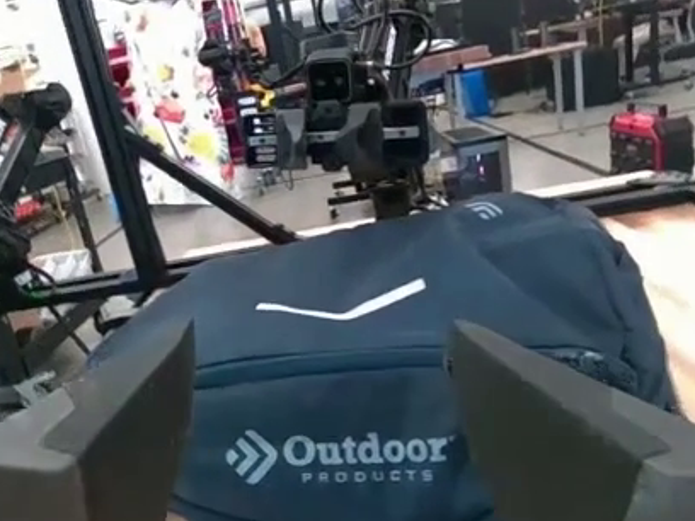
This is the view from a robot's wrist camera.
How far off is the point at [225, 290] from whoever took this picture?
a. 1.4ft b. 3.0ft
a.

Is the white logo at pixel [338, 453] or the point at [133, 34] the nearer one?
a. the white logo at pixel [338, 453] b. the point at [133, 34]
a.

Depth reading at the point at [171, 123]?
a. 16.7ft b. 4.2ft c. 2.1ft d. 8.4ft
a.

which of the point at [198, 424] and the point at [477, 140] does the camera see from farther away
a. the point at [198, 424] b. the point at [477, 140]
b.

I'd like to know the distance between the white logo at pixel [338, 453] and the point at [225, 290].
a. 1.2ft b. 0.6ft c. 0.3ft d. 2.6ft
b.

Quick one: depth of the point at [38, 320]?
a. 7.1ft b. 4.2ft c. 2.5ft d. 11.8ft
a.

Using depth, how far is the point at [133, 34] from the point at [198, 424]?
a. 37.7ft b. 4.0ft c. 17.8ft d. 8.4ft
c.

